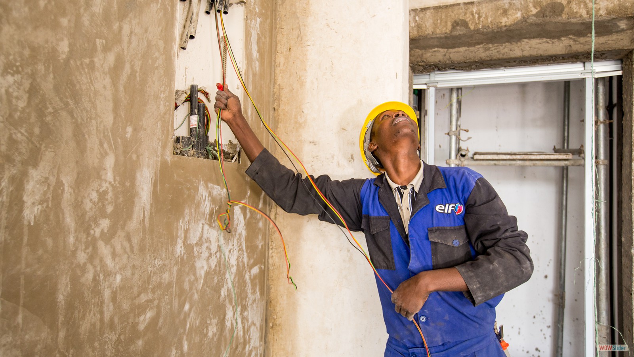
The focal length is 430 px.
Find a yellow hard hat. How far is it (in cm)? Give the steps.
Location: (368, 129)
Opposite edges: (363, 162), (399, 102)
Apparent size = sqrt((399 - 363)^2 + (162 - 102)^2) = 70 px
Physical size: about 26.5 cm
Depth = focal length * physical size / apparent size = 430 * 26.5 / 70 = 162.8 cm
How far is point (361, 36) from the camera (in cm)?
170.1
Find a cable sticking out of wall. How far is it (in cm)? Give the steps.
Location: (299, 161)
Opposite edges: (215, 24), (428, 354)
Apparent size = sqrt((428 - 215)^2 + (354 - 24)^2) = 393 px
Physical size: about 156.9 cm
Depth = focal length * physical size / apparent size = 430 * 156.9 / 393 = 171.7 cm
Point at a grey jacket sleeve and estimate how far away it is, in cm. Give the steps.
Location: (493, 246)
Opposite edges: (486, 180), (497, 294)
Apparent size = sqrt((497 - 486)^2 + (294 - 180)^2) = 115 px
Physical size: about 33.6 cm
Depth = focal length * physical size / apparent size = 430 * 33.6 / 115 = 125.6 cm
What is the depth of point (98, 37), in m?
0.997
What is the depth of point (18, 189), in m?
0.865
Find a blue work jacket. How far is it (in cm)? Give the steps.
Location: (426, 246)
Opposite edges: (259, 154), (505, 291)
Apparent size = sqrt((505 - 259)^2 + (291 - 154)^2) = 282 px
Physical size: about 88.7 cm
Depth = focal length * physical size / apparent size = 430 * 88.7 / 282 = 135.3 cm
